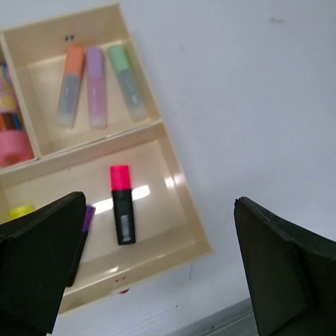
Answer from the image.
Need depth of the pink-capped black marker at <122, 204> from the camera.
35.8 cm
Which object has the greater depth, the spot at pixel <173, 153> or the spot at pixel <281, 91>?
the spot at pixel <281, 91>
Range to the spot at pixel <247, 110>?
42.5 cm
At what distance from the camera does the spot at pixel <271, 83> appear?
43.8 cm
